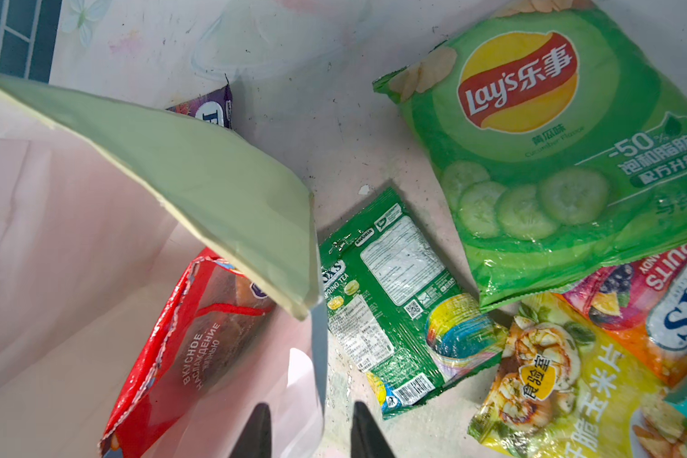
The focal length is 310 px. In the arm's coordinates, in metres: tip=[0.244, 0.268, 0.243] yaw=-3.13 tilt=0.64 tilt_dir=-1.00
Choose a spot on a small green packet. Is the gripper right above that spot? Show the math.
Small green packet: pixel (408, 325)
Where the gripper would land: (385, 314)
Gap right in the image ≈ 0.021 m
Gap up in the image ≈ -0.007 m
Image right, in the arm's axes = (cos(yaw), sin(yaw)) = (cos(-3.13), sin(-3.13)) = (-1.000, -0.012)
Image up, in the arm's axes = (-sin(yaw), cos(yaw)) = (0.012, -1.000)
Move = gap right * image right + gap up * image up = 0.021 * (-1.000, -0.012) + (-0.007) * (0.012, -1.000) = (-0.021, 0.007) m
Target = tip + move = (0.244, 0.268) + (-0.021, 0.007) = (0.223, 0.275) m
Length of the move = sqrt((-0.021)^2 + 0.007^2) = 0.022 m
Lined up (within 0.02 m)? 0.022 >= 0.02, so no
